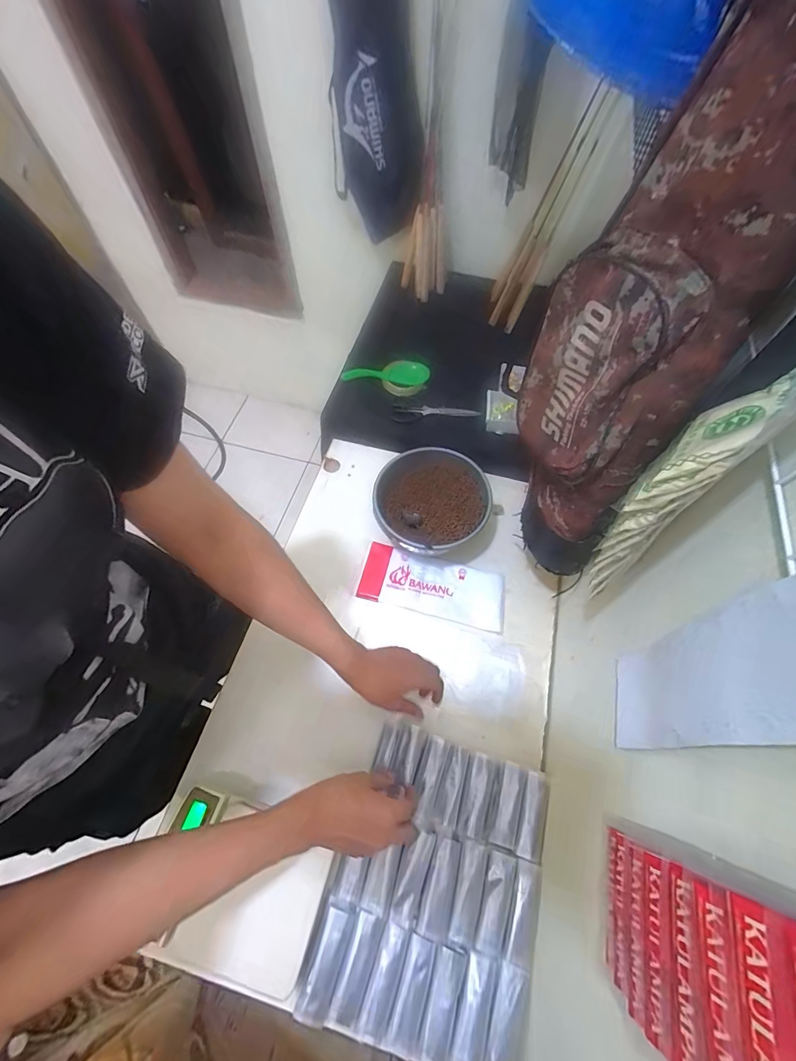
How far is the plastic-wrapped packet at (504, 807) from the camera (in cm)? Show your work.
Opposite edges: (514, 764), (501, 847)
True span across the line of sight ≈ 11.3 cm
Span in the image = sqrt((514 - 501)^2 + (847 - 764)^2) = 84 px
Focal length ≈ 400 px
Distance from the camera = focal length * true span / span in the image = 400 * 11.3 / 84 = 53.8 cm
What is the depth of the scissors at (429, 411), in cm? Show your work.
Opposite edges: (391, 412), (480, 415)
True span across the line of sight ≈ 19.4 cm
Span in the image = sqrt((480 - 391)^2 + (415 - 412)^2) = 89 px
Distance from the camera = focal length * true span / span in the image = 400 * 19.4 / 89 = 87.2 cm
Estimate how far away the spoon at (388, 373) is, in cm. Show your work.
Opposite edges: (343, 372), (429, 377)
True span across the line of sight ≈ 19.4 cm
Span in the image = sqrt((429 - 343)^2 + (377 - 372)^2) = 86 px
Distance from the camera = focal length * true span / span in the image = 400 * 19.4 / 86 = 90.2 cm
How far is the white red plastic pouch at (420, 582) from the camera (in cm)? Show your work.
Opposite edges: (362, 569), (503, 607)
True span across the line of sight ≈ 25.7 cm
Span in the image = sqrt((503 - 362)^2 + (607 - 569)^2) = 146 px
Distance from the camera = focal length * true span / span in the image = 400 * 25.7 / 146 = 70.4 cm
